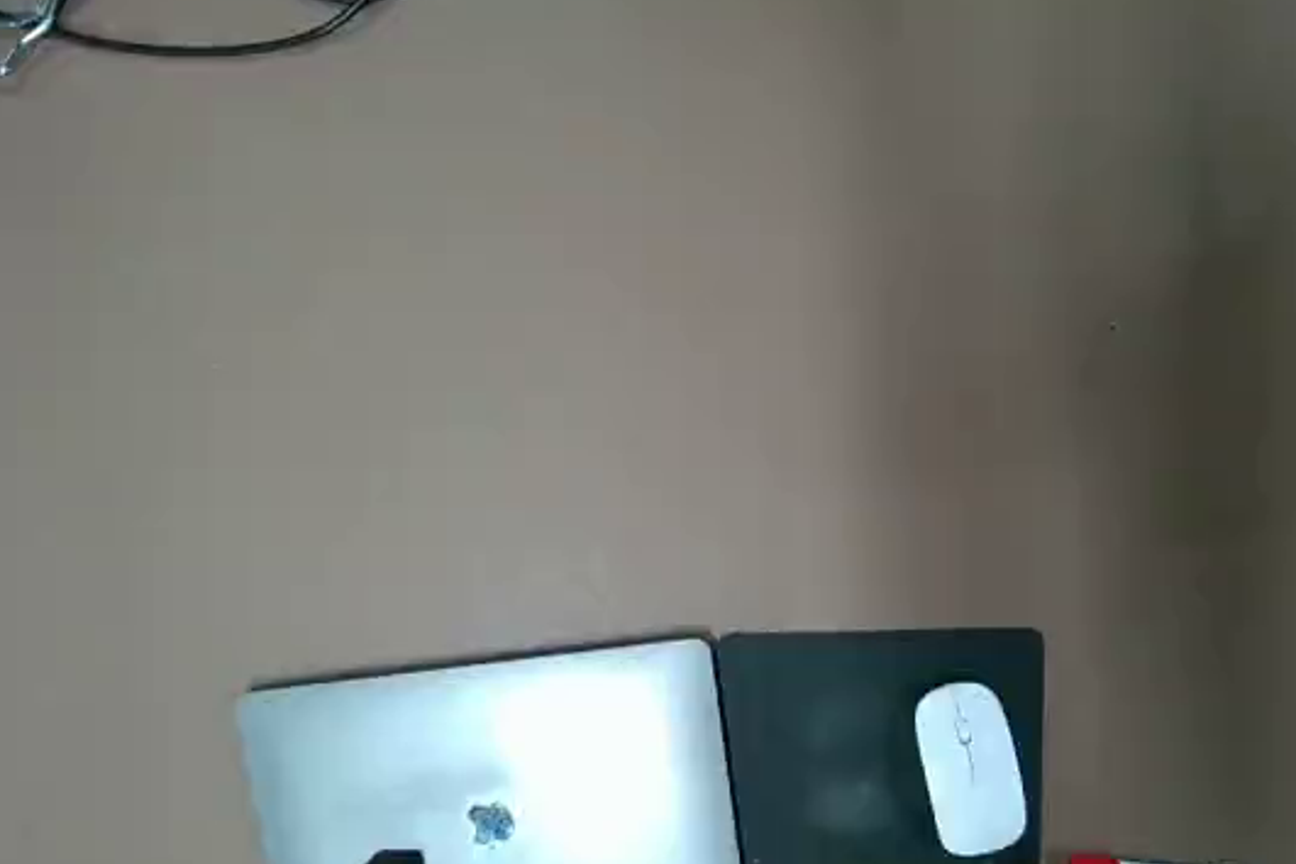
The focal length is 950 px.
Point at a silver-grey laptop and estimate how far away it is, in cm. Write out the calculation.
Pixel: (560, 792)
Endpoints: (264, 851), (732, 794)
Size in the image = √((732 − 264)² + (851 − 794)²) = 471 px
Real size ≈ 30.5 cm
Distance from the camera = focal length × real size / size in the image = 950 × 30.5 / 471 = 61.5 cm
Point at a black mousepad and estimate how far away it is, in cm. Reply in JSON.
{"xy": [821, 704], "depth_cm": 60.4}
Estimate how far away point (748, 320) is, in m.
0.58
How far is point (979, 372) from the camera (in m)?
0.58
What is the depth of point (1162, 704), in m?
0.61
